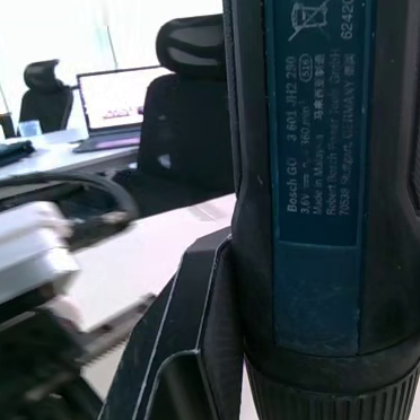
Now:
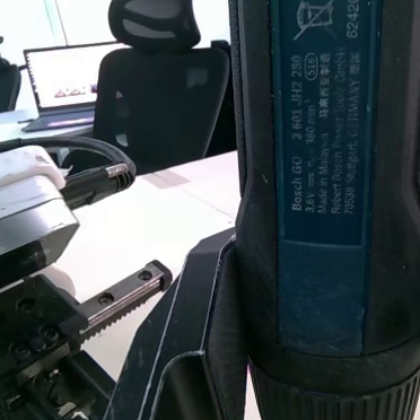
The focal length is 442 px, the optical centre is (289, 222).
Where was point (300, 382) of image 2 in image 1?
on the gripper
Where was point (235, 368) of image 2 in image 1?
on the gripper
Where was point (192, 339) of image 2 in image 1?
on the gripper
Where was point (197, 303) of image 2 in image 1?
on the gripper
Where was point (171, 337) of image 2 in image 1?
on the gripper
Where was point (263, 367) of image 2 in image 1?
on the gripper
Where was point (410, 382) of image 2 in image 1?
on the gripper
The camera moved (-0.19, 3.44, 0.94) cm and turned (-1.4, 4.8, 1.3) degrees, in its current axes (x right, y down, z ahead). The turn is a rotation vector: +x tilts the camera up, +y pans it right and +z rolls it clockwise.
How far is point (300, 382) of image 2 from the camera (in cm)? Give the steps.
Same point in image 1: it moves with the camera, so can't triangulate
Depth by eye ≈ 8.4 cm
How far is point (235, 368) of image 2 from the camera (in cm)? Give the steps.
Same point in image 1: it moves with the camera, so can't triangulate
Depth by eye ≈ 7.6 cm
